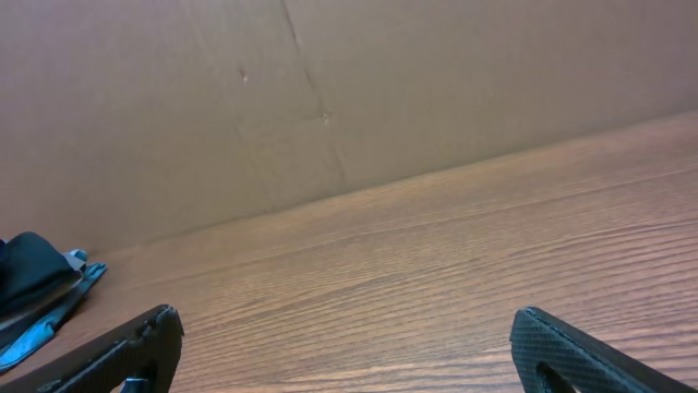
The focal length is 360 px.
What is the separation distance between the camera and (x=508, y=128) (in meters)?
0.593

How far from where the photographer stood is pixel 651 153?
1.544 ft

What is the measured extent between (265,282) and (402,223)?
0.204 meters

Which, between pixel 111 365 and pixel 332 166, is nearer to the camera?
pixel 111 365

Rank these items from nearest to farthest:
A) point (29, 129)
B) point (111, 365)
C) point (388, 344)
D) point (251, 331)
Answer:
point (111, 365) → point (388, 344) → point (251, 331) → point (29, 129)

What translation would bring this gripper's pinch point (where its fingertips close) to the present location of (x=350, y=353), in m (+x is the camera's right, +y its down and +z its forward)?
(0.005, 0.110, 0.229)

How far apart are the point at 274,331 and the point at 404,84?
413mm

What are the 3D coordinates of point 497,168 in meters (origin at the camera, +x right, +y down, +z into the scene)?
(0.242, -0.042, 0.561)

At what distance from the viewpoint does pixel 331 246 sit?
1.649 feet

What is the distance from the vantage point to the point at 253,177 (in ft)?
2.144

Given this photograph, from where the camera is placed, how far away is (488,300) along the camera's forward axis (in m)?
0.332

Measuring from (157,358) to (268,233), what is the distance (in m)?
0.526

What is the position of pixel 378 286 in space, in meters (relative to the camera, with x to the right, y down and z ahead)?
(0.037, 0.102, 0.395)

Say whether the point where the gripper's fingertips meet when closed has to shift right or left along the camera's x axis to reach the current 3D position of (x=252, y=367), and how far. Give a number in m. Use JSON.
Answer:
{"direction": "left", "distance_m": 0.091}

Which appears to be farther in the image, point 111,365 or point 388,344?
point 388,344

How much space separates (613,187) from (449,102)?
0.260m

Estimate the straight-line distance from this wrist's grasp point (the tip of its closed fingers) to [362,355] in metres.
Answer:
0.250

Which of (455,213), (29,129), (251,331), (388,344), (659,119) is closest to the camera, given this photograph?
(388,344)

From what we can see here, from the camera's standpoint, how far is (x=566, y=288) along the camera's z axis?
316 mm

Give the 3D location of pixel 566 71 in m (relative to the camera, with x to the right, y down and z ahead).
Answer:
(0.346, -0.194, 0.550)

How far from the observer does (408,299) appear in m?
0.364

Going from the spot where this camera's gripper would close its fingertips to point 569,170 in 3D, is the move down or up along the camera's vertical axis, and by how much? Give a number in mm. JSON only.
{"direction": "up", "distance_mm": 69}

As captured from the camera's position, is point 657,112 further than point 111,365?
Yes

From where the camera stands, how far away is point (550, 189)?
0.466m

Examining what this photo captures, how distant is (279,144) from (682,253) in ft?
1.766

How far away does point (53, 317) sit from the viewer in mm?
512

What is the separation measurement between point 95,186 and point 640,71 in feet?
3.158
